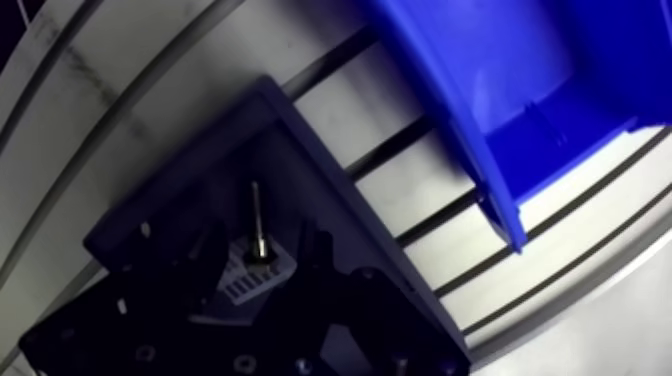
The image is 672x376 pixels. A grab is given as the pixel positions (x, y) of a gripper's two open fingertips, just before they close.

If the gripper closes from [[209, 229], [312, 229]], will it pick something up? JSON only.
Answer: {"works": true}

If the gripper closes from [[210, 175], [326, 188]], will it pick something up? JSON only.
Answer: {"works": false, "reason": "slips"}

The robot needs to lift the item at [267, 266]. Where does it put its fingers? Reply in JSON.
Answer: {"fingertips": [[226, 219], [294, 224]]}

